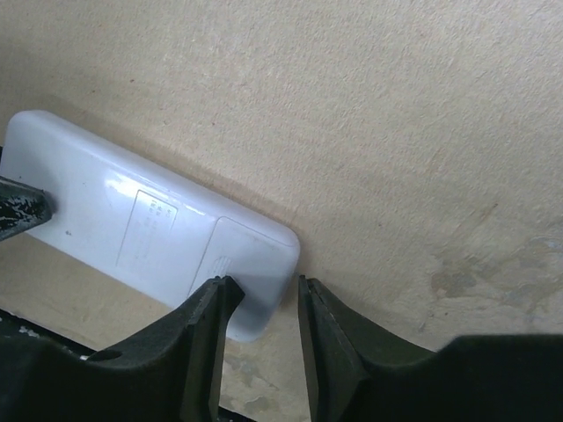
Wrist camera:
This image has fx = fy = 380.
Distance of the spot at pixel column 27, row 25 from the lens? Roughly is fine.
16 centimetres.
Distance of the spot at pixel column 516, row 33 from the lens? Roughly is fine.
13 centimetres.
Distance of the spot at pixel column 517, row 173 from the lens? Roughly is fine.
14 centimetres.
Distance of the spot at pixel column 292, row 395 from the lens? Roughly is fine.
18 centimetres.
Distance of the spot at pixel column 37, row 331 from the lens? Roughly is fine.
21 centimetres.
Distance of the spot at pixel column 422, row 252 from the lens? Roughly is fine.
15 centimetres.
